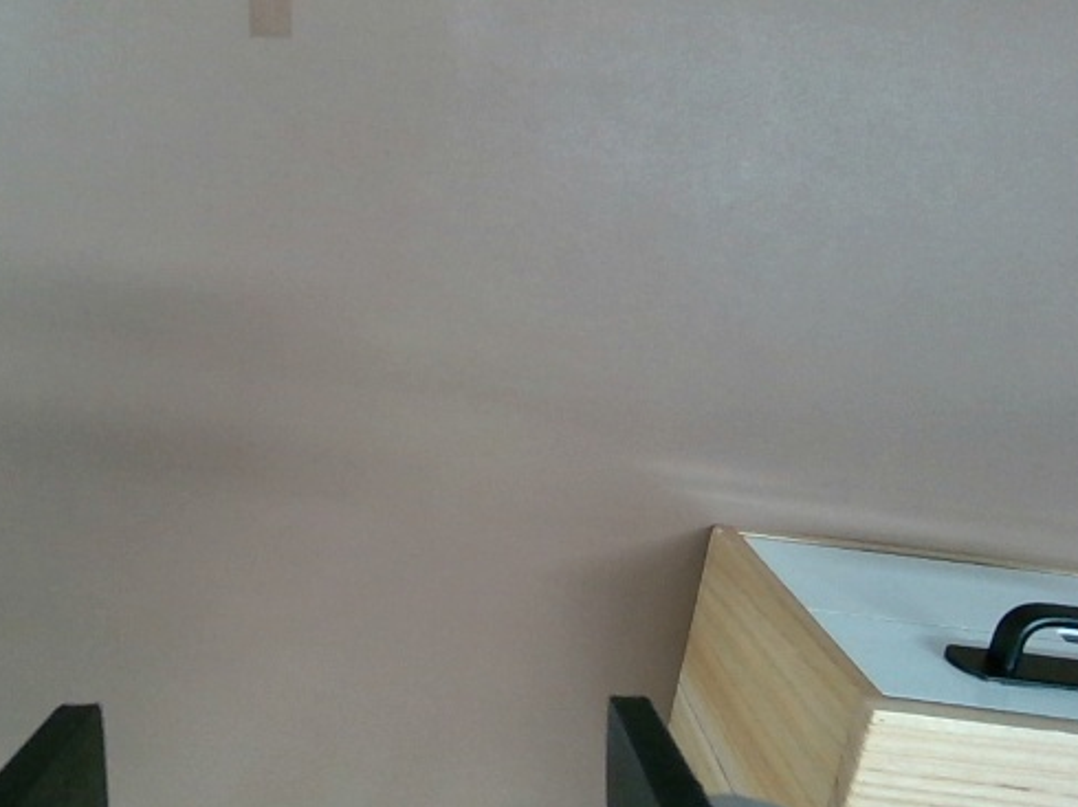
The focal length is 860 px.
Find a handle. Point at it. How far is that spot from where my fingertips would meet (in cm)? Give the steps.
Where the fingertips would meet: pixel (360, 716), depth ~ 16.4 cm
Handle: pixel (1006, 660), depth ~ 39.1 cm
Ahead = object depth - fingertip depth = 39.1 - 16.4 = 22.7 cm
Right of the fingertips ~ 28.5 cm
Down from the fingertips ~ 6.1 cm
Straight-line distance = sqrt(ahead**2 + right**2 + down**2) = sqrt(22.7**2 + 28.5**2 + 6.1**2) = 36.9 cm
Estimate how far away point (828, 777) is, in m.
0.374
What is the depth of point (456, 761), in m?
0.591
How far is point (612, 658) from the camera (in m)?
0.571
